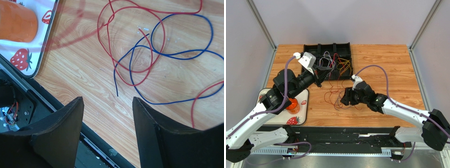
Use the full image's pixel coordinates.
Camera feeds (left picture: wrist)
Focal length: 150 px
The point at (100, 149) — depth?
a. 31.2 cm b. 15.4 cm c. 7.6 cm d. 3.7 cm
a

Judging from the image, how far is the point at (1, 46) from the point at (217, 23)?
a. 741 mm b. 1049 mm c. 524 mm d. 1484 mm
c

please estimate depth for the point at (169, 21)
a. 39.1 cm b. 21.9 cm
b

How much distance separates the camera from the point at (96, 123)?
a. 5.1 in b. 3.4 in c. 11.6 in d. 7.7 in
c

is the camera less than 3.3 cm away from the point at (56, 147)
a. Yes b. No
b

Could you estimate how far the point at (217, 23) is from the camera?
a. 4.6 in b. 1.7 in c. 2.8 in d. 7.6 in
d

